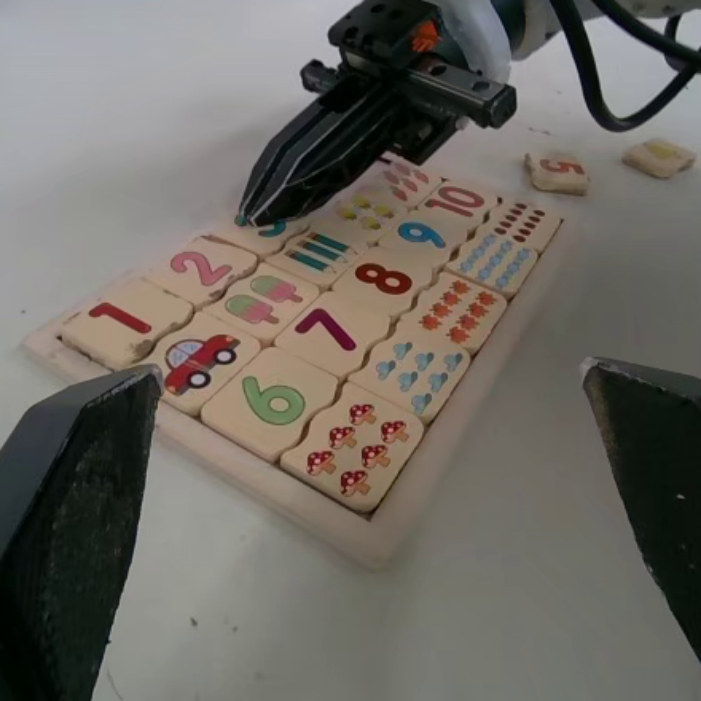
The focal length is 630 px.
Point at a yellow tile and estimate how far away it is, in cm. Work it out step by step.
Location: (658, 153)
Edges: (630, 147), (688, 170)
Apparent size = √((688 - 630)² + (170 - 147)²) = 62 px
True size ≈ 3.2 cm
Depth = focal length · true size / apparent size = 630 · 3.2 / 62 = 32.5 cm
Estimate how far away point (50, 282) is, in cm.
21.5
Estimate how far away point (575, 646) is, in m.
0.138
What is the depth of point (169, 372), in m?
0.185
